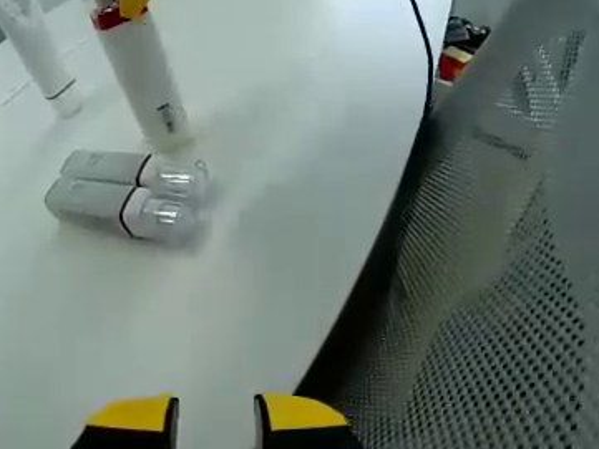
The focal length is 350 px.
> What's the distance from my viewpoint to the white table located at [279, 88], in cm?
31.7 cm
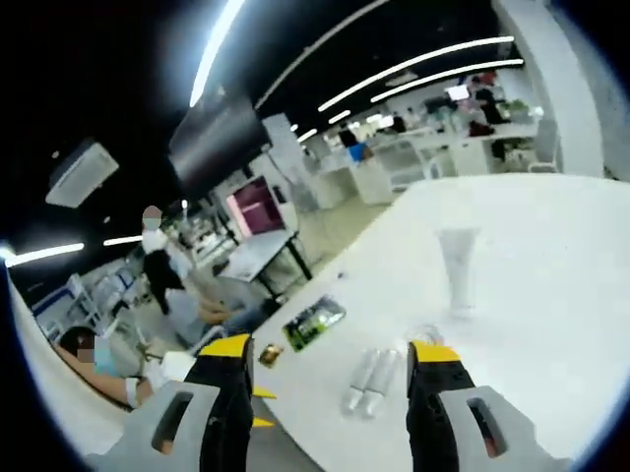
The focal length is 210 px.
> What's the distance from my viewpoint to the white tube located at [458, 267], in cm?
26.7 cm
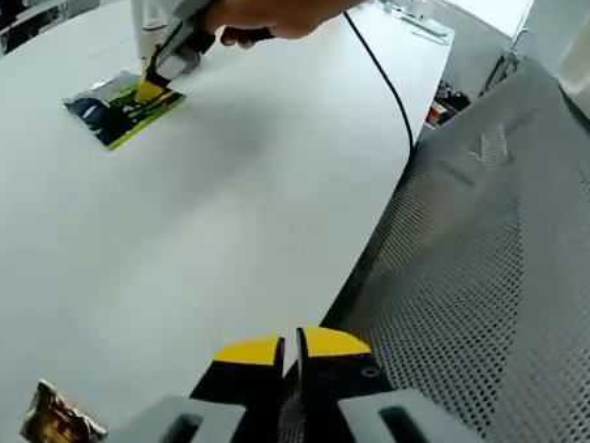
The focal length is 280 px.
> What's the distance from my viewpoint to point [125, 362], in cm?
13.6 cm
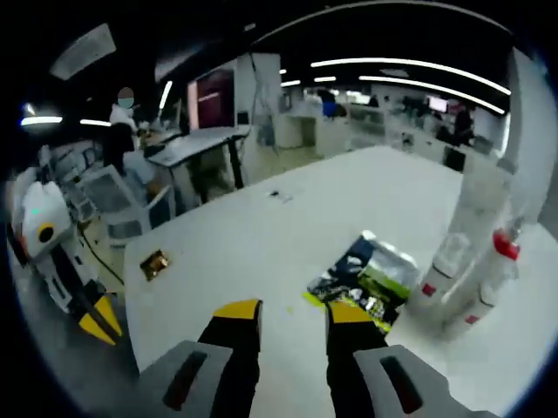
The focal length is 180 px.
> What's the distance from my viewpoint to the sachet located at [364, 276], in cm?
22.5 cm
